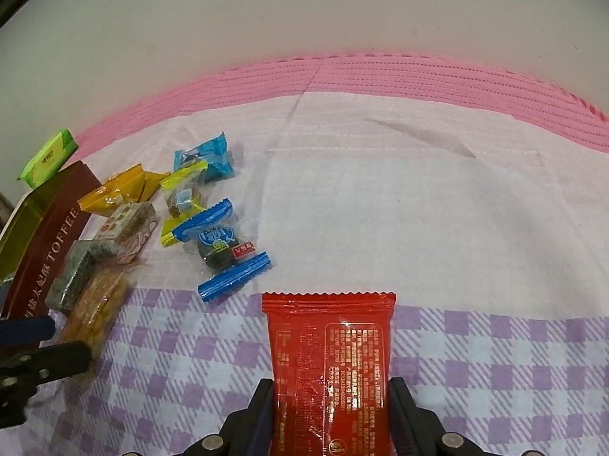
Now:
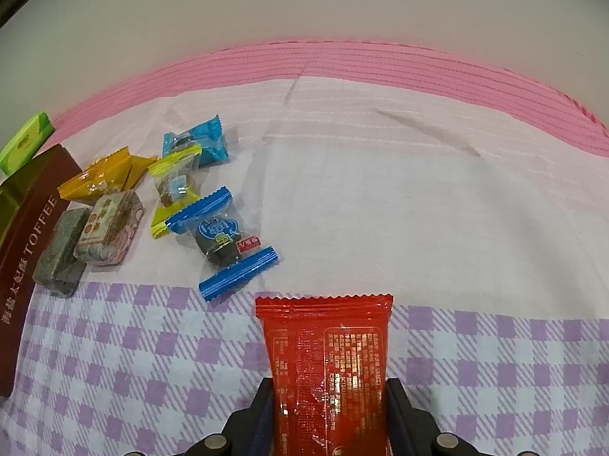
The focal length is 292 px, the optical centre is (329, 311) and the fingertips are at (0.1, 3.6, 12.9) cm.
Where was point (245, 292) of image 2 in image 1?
[241, 294]
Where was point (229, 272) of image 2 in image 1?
[225, 276]
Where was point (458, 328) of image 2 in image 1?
[448, 327]
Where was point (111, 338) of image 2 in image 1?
[121, 337]
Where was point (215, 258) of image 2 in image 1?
[213, 263]
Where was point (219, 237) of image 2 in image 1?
[216, 244]
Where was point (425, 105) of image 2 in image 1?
[420, 111]
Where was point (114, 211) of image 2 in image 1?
[131, 216]
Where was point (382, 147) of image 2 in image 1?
[375, 155]
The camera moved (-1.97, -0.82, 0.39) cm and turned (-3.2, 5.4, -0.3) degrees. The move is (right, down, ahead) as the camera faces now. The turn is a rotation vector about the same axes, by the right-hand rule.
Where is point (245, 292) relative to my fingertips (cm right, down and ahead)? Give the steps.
Match in image 1: (241, 294)
Lens distortion: small
With the camera's turn undone = (241, 294) rotated by (3.2, -5.4, 0.3) degrees = (210, 276)
Shift in x = 210 - 245 = -35 px
Pixels from centre = 210 - 329 = -119 px
Depth = (focal length * move right - pixels from centre * move ahead) / shift = (292 * (-1.97) - (-119) * 0.39) / (-35) = (-575.24 - (-46.41)) / (-35) = -528.83 / (-35) = 15.1 cm
Right of the camera: about -4.5 cm
Down from the camera: about -1.0 cm
From the fingertips = (right, down, depth) - fingertips = (-4.5, -1.0, 15.1) - (0.1, 3.6, 12.9) = (-4.6, -4.6, 2.2) cm
Between the fingers? no
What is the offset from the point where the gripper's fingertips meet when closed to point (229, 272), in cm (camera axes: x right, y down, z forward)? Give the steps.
Match in image 1: (225, 276)
Lens distortion: small
With the camera's turn undone = (225, 276) rotated by (3.2, -5.4, 0.3) degrees = (192, 257)
Shift in x = 192 - 229 = -37 px
Pixels from centre = 192 - 329 = -137 px
Depth = (focal length * move right - pixels from centre * move ahead) / shift = (292 * (-1.97) - (-137) * 0.39) / (-37) = (-575.24 - (-53.43)) / (-37) = -521.81 / (-37) = 14.1 cm
Right of the camera: about -5.1 cm
Down from the camera: about -2.0 cm
From the fingertips = (right, down, depth) - fingertips = (-5.1, -2.0, 14.1) - (0.1, 3.6, 12.9) = (-5.2, -5.6, 1.2) cm
Between the fingers? no
